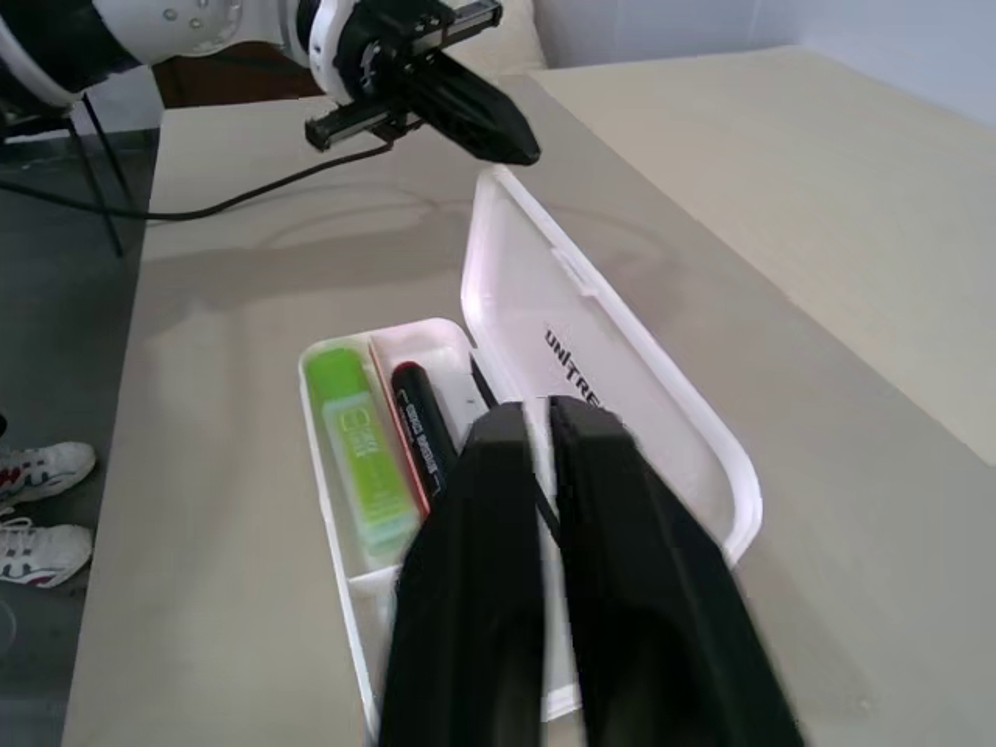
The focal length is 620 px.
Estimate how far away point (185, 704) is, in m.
0.207
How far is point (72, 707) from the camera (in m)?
0.208
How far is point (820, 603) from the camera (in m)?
0.244
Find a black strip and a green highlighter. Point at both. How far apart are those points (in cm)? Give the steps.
Black strip: at (64, 35), depth ≈ 28.1 cm
Green highlighter: at (385, 514), depth ≈ 24.7 cm
Offset in the image plane ≈ 26.3 cm
Depth offset = 28.1 - 24.7 = 3.4 cm
Straight-line distance = sqrt(offset in the image plane^2 + depth offset^2) = sqrt(26.3^2 + 3.4^2) = 26.5 cm
